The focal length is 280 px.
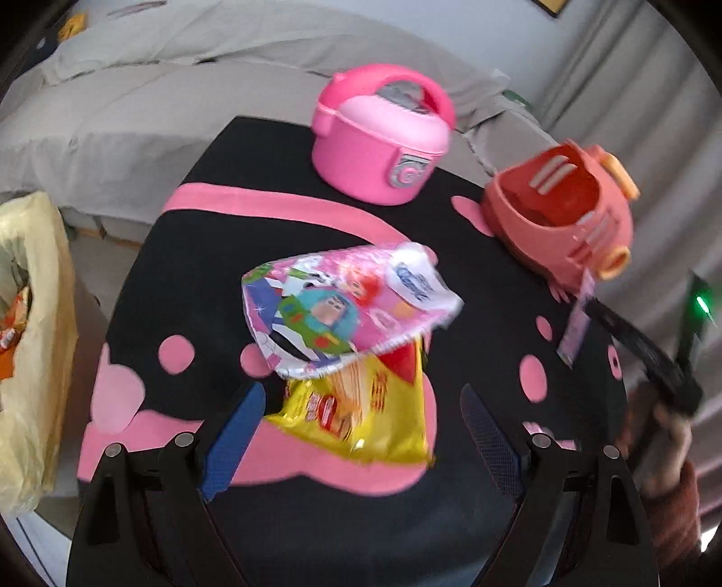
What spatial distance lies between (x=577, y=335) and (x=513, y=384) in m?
0.119

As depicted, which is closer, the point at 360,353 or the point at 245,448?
the point at 245,448

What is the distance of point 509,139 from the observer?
24.44 inches

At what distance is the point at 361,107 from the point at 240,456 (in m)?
0.214

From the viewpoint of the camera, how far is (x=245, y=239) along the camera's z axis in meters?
0.166

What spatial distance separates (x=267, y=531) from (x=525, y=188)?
44.9cm

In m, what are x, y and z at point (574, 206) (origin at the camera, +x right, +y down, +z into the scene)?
(0.320, -0.149, 0.307)

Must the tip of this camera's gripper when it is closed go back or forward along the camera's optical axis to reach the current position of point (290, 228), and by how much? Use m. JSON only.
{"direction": "forward", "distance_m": 0.054}

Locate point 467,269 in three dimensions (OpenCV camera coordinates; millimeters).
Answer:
(94, -32, 233)

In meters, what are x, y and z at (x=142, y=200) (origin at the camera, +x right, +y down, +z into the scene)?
(-0.480, -0.229, 0.433)

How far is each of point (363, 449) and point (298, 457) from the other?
0.105ft

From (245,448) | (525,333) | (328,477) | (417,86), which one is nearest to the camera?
(245,448)

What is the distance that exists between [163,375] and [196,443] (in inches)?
2.50

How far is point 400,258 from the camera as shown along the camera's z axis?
16.5 centimetres

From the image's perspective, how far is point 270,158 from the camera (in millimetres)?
218

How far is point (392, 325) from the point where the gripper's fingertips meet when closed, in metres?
0.030

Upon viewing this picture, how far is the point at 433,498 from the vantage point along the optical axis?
0.126m

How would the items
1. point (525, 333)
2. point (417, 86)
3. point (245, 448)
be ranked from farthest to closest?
point (525, 333)
point (417, 86)
point (245, 448)

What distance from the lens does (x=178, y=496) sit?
0.145 ft

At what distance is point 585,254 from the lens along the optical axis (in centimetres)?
23.0

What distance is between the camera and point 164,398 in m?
0.102

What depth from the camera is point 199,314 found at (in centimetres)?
13.2

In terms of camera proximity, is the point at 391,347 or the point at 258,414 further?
the point at 391,347

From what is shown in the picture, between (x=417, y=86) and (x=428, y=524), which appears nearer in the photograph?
(x=428, y=524)

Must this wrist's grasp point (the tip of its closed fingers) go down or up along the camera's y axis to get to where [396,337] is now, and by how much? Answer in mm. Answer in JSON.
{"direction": "up", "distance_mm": 19}

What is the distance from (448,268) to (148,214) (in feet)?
2.074

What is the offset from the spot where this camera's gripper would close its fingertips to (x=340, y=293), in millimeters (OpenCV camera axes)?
(-11, -41, 10)
